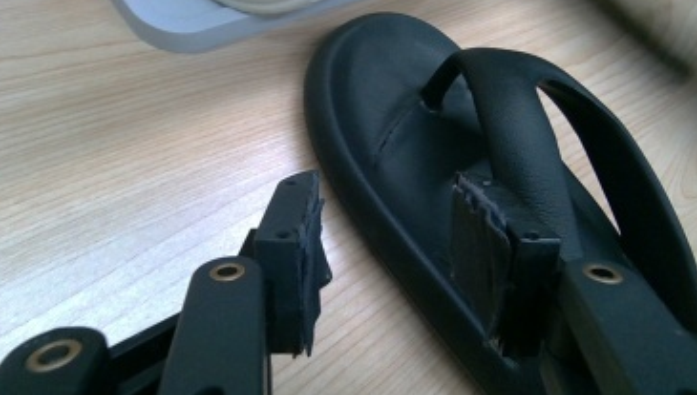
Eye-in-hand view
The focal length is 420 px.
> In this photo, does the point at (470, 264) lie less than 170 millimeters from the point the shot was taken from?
Yes.
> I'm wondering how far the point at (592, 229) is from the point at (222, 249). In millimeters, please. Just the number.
170
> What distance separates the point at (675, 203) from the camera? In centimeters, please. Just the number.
26.3
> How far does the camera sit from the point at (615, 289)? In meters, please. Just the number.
0.066
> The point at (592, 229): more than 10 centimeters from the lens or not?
Yes.
